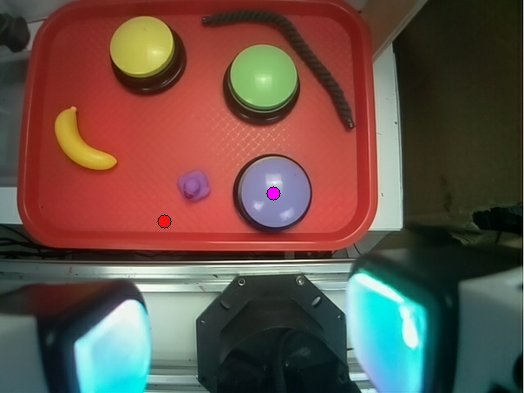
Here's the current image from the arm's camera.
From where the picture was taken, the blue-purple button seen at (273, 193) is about 275mm away.
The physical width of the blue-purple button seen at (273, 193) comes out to 75mm.
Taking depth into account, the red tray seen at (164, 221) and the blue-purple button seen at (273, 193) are 126mm apart.
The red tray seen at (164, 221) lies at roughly 299mm from the camera.
